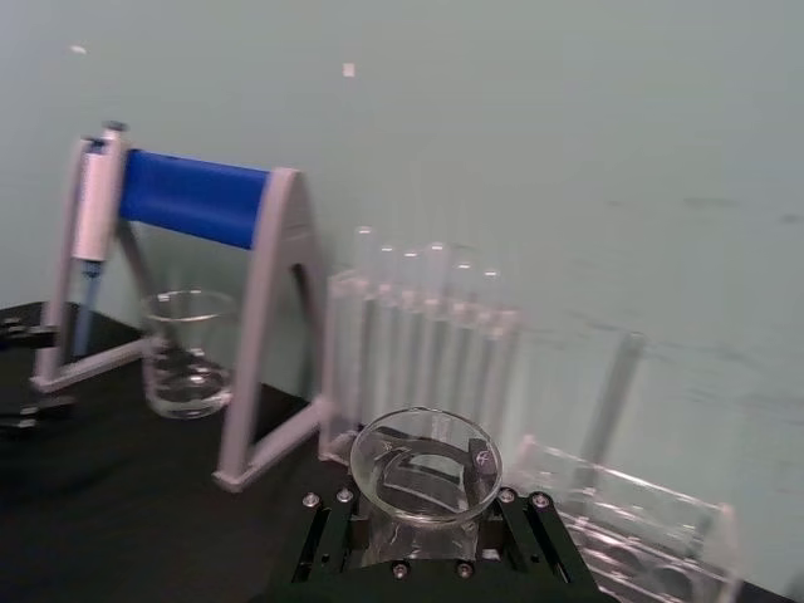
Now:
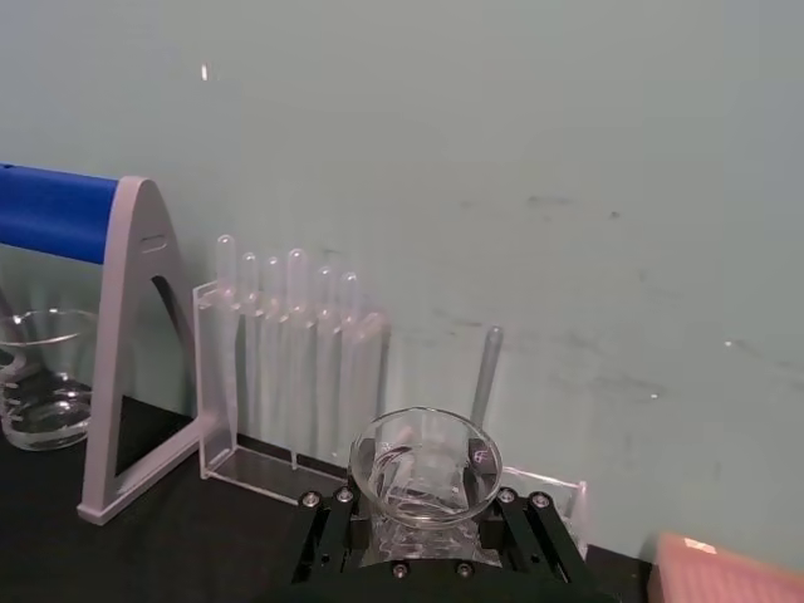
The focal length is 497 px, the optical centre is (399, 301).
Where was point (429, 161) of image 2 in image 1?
[575, 158]
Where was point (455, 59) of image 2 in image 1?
[614, 53]
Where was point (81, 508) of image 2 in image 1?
[217, 475]
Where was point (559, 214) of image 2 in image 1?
[720, 217]
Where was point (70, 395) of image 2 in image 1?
[202, 370]
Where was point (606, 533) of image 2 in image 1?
[745, 563]
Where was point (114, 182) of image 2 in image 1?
[266, 173]
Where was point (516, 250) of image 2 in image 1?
[666, 254]
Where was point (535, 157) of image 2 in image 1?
[697, 156]
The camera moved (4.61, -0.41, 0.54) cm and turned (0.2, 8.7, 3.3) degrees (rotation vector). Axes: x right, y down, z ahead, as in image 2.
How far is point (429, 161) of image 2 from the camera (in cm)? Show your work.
Match in image 1: (575, 158)
Lens distortion: small
With the camera's turn undone = (575, 158) rotated by (-0.2, -8.7, -3.3) degrees = (486, 158)
Disparity in x = 486 - 429 = 57 px
Pixels from centre = 486 - 399 = 87 px
Depth = (focal length × move right - pixels from centre × move ahead) / disparity = (497 × 4.61 - 87 × 0.54) / 57 = (2291.17 - 46.98) / 57 = 2244.19 / 57 = 39.4 cm
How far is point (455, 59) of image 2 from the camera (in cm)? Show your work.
Match in image 1: (614, 53)
Lens distortion: small
With the camera's turn undone = (614, 53) rotated by (-0.2, -8.7, -3.3) degrees = (516, 58)
Disparity in x = 516 - 455 = 61 px
Pixels from centre = 516 - 399 = 117 px
Depth = (focal length × move right - pixels from centre × move ahead) / disparity = (497 × 4.61 - 117 × 0.54) / 61 = (2291.17 - 63.18) / 61 = 2227.99 / 61 = 36.5 cm
